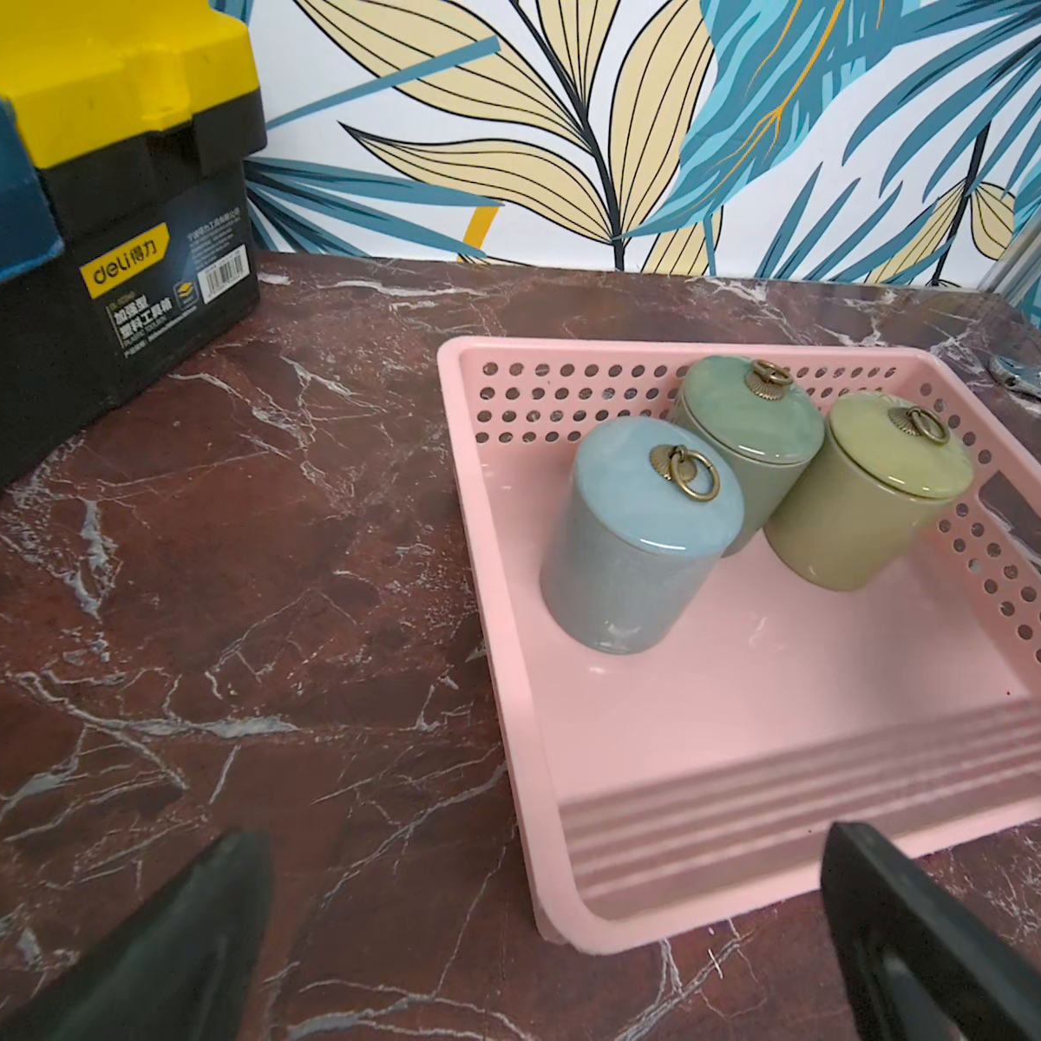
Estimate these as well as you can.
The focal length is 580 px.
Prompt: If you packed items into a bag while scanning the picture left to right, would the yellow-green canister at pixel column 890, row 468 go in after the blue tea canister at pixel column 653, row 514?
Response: yes

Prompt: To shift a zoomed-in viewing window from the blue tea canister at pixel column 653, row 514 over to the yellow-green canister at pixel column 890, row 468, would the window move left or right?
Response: right

